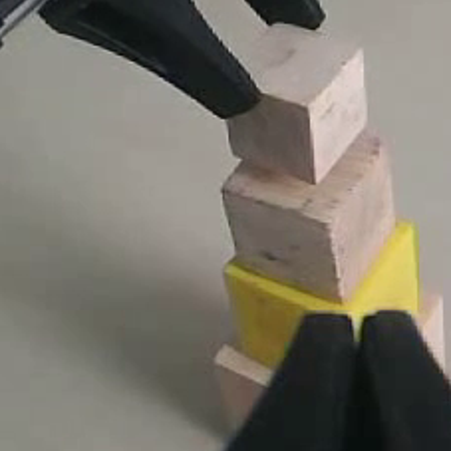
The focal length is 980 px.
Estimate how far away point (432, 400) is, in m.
0.09
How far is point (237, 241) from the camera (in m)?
0.40
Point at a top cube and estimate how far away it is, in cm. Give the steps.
Location: (302, 106)
Opposite edges: (285, 174), (319, 31)
Size in the image = sqrt((319 - 285)**2 + (174 - 31)**2) = 147 px
True size ~ 5.6 cm
Distance from the camera = focal length * true size / size in the image = 980 * 5.6 / 147 = 37.3 cm
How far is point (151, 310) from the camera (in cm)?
57.1
